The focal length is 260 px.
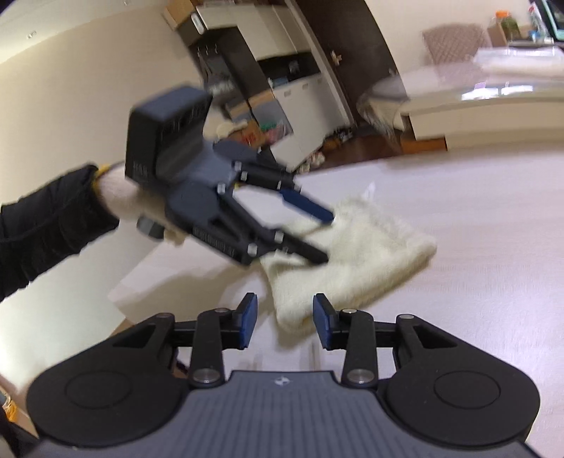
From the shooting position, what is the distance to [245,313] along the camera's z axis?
10.1 centimetres

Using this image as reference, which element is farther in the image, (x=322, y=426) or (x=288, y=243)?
(x=288, y=243)

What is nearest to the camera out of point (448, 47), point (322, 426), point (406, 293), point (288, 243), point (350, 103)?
point (322, 426)

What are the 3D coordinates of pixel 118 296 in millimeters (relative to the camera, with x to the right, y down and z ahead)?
(-323, 109, 431)

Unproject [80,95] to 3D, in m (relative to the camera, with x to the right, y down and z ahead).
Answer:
(-1.502, -1.071, 1.266)

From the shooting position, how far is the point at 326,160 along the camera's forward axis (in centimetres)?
262.4

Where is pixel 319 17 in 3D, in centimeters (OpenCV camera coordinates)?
(45.9, -286.8, 242.6)

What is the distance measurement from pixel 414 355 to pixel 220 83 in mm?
2568

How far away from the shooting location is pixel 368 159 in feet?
7.147

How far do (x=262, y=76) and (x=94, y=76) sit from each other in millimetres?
1556

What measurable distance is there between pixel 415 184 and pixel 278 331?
23.1 cm

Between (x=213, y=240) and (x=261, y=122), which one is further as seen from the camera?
(x=261, y=122)

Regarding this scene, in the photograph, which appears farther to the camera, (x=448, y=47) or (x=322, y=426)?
(x=448, y=47)

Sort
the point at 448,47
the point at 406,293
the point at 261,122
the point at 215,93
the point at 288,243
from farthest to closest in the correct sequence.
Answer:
the point at 261,122 → the point at 215,93 → the point at 448,47 → the point at 288,243 → the point at 406,293

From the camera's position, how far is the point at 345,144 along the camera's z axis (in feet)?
9.307

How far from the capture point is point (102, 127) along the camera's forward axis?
1.449 metres

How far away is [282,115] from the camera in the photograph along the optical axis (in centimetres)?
233.0

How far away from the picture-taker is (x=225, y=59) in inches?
84.79

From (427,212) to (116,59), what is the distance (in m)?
2.395

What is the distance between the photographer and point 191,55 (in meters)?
1.910

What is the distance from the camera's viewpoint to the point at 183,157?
21.2 centimetres

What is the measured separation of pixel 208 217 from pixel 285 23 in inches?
131.39

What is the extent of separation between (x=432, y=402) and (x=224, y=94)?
101.50 inches
